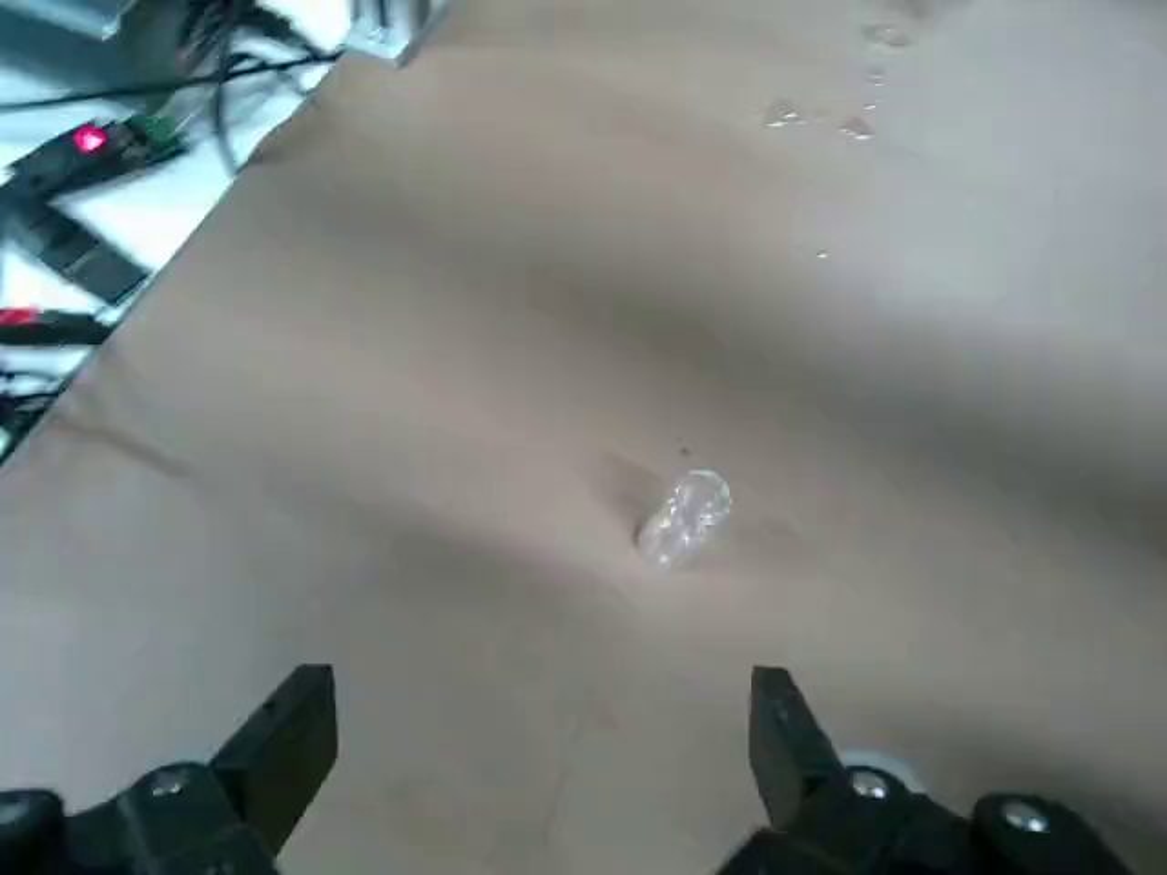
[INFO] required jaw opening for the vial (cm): 2.8
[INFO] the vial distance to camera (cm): 36.9
